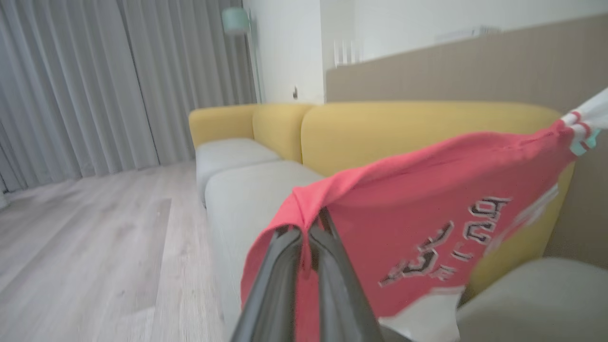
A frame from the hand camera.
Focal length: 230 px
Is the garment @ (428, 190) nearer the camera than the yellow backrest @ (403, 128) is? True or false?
true
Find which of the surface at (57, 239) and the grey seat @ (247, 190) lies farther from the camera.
The surface at (57, 239), by depth.
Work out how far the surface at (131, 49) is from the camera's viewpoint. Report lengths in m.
That's 2.677 m.
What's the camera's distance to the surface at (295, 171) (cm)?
That's 123.4 cm.
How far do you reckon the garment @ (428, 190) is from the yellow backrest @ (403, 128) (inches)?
I'd say 27.3 in.
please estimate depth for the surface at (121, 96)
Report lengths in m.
I'd estimate 2.733 m.
